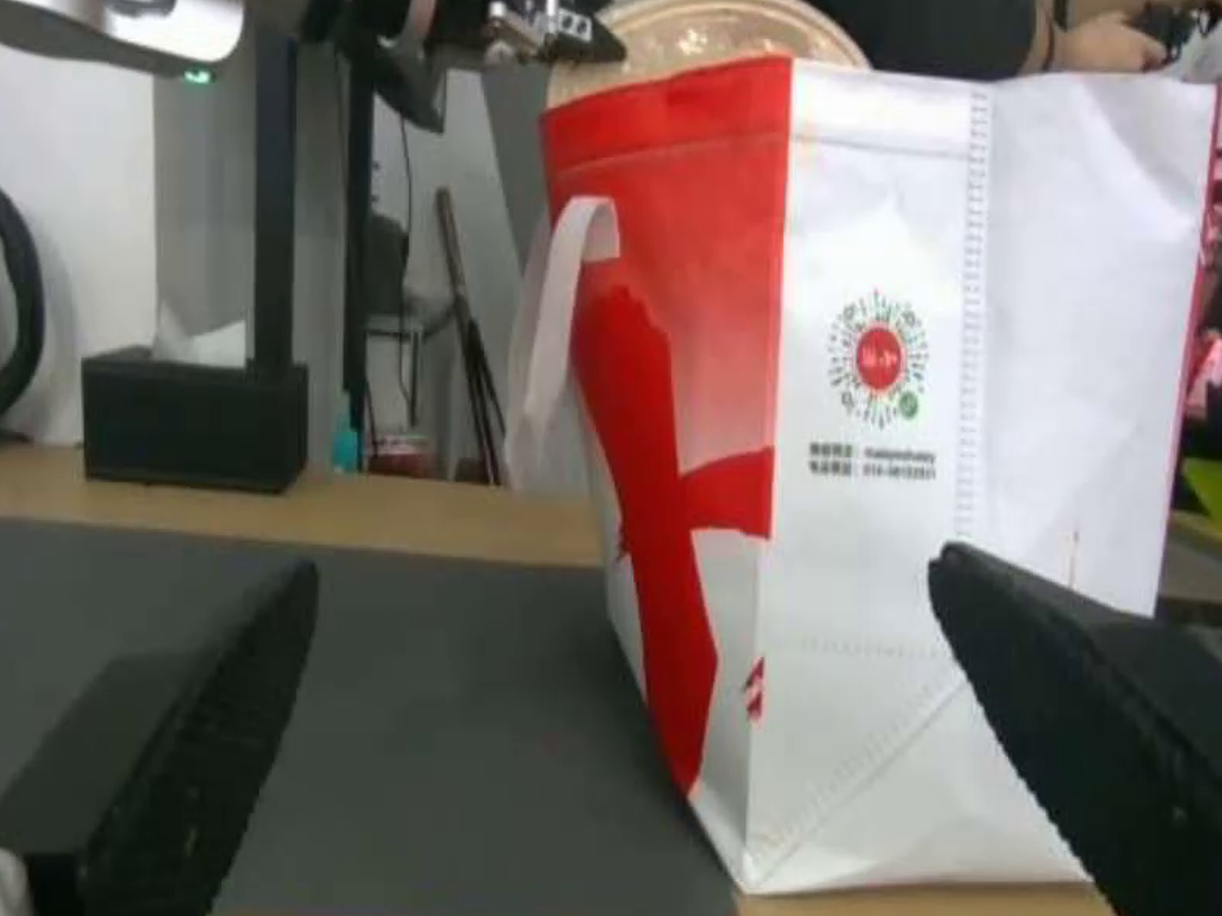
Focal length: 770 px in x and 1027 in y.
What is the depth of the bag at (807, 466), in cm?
35.4
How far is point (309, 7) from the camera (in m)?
0.41
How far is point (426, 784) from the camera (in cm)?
40.0
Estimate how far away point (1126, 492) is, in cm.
33.6
